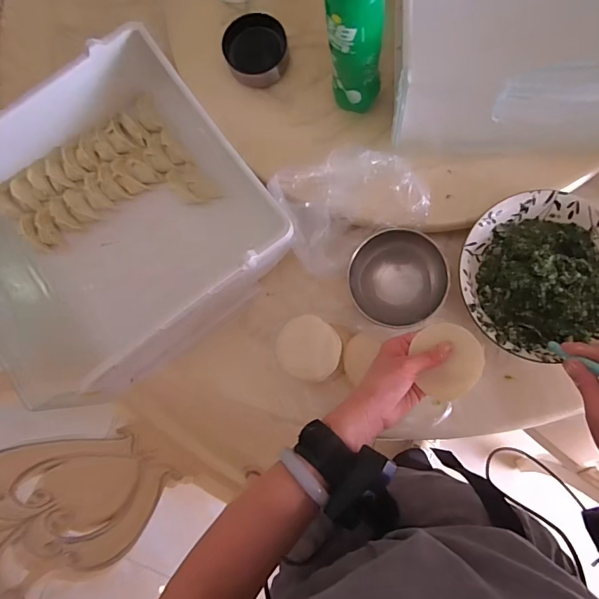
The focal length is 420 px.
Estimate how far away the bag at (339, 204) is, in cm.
53.6
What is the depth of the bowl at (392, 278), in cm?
54.7
